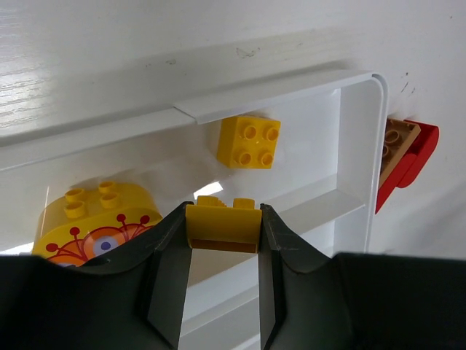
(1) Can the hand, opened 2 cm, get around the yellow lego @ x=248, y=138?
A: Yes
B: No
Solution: B
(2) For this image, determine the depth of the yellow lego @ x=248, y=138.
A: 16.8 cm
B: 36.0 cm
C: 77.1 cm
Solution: A
